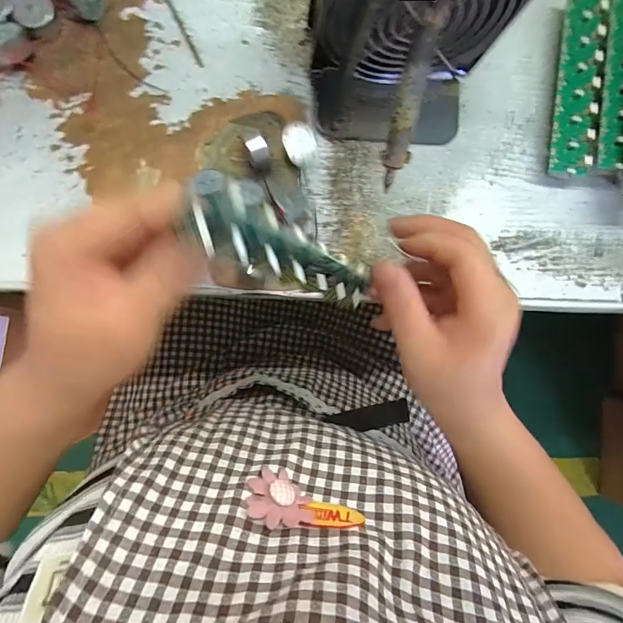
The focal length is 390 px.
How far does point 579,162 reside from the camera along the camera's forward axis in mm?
296

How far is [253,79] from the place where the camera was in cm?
28.6

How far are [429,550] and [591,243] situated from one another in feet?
0.873

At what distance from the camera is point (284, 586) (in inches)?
6.65

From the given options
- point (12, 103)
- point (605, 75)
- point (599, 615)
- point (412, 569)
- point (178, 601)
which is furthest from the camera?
point (605, 75)

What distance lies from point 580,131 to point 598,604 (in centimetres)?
32.2

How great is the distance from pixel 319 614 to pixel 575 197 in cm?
33.3

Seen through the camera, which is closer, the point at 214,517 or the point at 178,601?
the point at 178,601

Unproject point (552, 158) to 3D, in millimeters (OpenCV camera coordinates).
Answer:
(180, -114, 296)

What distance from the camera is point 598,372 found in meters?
1.126

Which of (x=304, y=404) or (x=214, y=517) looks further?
(x=304, y=404)

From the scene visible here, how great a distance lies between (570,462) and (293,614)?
122.4cm

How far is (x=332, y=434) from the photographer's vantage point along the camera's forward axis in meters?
0.258

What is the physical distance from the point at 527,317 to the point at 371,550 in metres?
1.391

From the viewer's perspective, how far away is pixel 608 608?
239 mm

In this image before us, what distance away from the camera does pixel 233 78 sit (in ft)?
0.932

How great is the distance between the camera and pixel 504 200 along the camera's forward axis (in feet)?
1.003

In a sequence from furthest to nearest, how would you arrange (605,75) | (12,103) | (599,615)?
(605,75)
(12,103)
(599,615)

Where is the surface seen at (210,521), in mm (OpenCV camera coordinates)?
(-49, 103, 191)

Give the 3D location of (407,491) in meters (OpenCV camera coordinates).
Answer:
(0.056, 0.105, 0.228)

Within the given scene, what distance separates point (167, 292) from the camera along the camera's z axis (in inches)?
6.91

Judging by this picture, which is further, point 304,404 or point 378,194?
point 304,404

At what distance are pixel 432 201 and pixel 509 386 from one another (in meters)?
1.400
